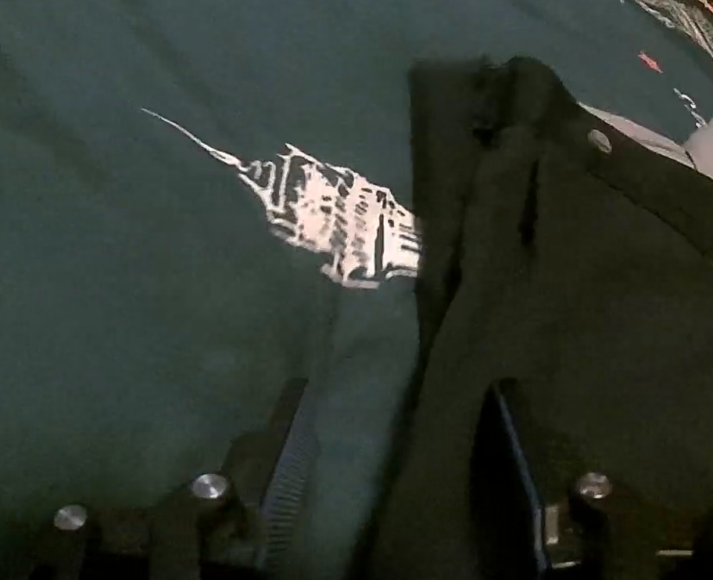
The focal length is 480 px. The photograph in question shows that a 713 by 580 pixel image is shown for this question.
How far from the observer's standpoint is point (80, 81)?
13.2 centimetres

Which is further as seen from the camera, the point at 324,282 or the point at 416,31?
the point at 416,31

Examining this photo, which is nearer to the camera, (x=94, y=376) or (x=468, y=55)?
(x=94, y=376)

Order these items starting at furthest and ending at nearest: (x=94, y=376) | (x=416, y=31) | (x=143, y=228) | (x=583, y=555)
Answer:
1. (x=416, y=31)
2. (x=143, y=228)
3. (x=94, y=376)
4. (x=583, y=555)

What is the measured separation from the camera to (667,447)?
0.120 meters

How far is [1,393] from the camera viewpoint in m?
0.085

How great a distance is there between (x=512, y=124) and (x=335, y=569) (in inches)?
6.47

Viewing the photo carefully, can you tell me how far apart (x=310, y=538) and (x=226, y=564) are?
0.040 m

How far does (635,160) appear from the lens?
18.4 centimetres

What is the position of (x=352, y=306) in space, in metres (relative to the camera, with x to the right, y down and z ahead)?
(-0.001, 0.005, 0.139)

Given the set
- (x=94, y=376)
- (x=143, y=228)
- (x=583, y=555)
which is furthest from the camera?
(x=143, y=228)

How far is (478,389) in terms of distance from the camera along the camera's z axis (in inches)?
4.81

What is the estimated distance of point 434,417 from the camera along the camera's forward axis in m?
0.118

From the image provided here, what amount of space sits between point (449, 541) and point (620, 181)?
15.9cm

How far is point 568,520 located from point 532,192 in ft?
0.395

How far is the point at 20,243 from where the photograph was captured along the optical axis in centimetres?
10.3

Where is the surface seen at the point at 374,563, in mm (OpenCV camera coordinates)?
(3, 63, 99)

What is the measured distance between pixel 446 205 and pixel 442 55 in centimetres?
10.7

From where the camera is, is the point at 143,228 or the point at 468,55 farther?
the point at 468,55

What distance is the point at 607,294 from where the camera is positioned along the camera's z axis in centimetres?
14.4

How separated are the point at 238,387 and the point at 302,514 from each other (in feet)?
0.110

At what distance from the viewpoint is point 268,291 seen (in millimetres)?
129

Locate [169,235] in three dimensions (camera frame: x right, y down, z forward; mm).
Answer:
(-51, -14, 123)
